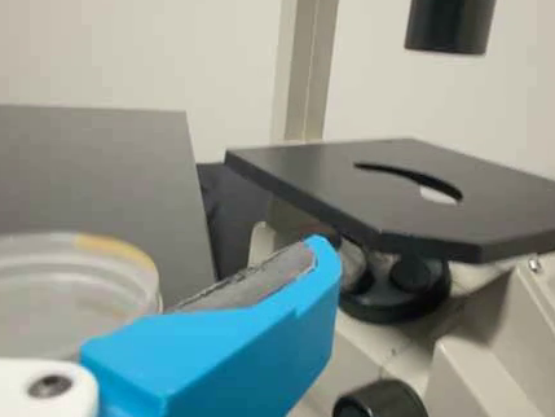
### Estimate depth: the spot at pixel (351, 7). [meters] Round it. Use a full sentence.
The spot at pixel (351, 7) is at a depth of 1.01 meters.

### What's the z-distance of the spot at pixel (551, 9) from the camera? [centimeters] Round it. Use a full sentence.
From the lens, the spot at pixel (551, 9) is about 91 centimeters away.

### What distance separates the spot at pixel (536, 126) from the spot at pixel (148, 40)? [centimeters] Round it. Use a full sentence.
A string stretched from the spot at pixel (536, 126) to the spot at pixel (148, 40) would measure 69 centimeters.

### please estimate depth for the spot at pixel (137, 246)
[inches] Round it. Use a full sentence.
The estimated depth of the spot at pixel (137, 246) from the camera is 11 inches.

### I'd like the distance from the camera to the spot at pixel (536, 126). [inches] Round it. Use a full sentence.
In this image, the depth of the spot at pixel (536, 126) is roughly 38 inches.

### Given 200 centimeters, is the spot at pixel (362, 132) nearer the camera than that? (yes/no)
yes

